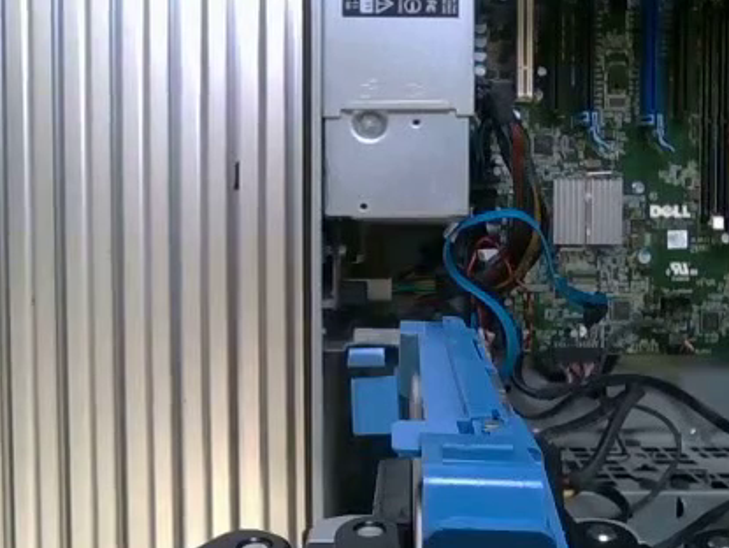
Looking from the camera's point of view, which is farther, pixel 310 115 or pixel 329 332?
pixel 329 332

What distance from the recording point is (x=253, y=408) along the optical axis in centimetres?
47.1

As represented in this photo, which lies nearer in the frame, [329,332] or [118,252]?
[329,332]

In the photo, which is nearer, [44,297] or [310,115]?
[310,115]

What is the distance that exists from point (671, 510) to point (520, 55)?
0.28 m

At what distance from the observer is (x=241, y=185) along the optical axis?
46.8 cm

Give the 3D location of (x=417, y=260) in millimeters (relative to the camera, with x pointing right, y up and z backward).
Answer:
(33, 8, -436)

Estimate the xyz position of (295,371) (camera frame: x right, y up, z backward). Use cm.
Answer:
(-4.6, -6.5, -47.1)

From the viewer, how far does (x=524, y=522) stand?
10.0 centimetres

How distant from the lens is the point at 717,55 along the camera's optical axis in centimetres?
42.7

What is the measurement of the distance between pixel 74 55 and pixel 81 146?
2.40 inches

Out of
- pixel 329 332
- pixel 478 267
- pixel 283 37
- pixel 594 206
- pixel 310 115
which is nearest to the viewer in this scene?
pixel 310 115

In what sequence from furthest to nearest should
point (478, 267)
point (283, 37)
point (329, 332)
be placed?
point (283, 37) → point (478, 267) → point (329, 332)

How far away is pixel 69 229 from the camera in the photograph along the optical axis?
472 millimetres

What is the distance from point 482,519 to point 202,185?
1.312 ft

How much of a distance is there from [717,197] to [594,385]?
0.470 feet

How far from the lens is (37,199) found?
0.47 m

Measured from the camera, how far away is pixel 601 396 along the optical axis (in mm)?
437

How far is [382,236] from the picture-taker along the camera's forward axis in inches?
17.32

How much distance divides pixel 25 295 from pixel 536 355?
1.123 feet

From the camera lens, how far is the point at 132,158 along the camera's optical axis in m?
0.47

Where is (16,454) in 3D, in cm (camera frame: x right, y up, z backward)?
(-23.5, -12.2, -48.0)

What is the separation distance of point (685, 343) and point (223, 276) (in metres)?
0.30
